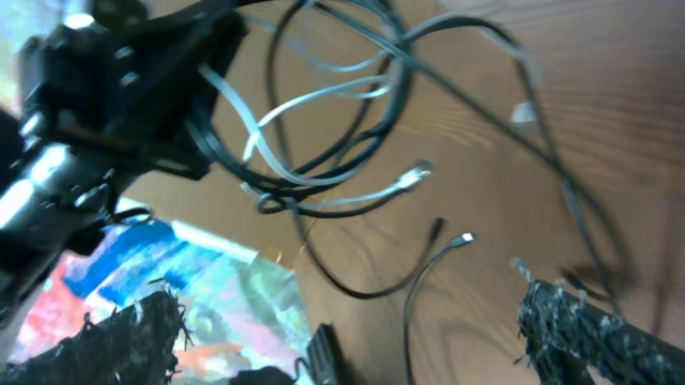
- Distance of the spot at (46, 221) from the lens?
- 20.5 cm.
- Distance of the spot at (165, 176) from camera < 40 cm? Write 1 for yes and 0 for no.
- 0
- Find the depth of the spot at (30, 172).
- 19.3 cm.
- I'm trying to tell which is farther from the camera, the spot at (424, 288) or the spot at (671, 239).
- The spot at (424, 288).
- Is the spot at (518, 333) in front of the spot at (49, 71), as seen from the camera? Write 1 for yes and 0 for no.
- 0
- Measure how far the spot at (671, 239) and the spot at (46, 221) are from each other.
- 41.5 cm.
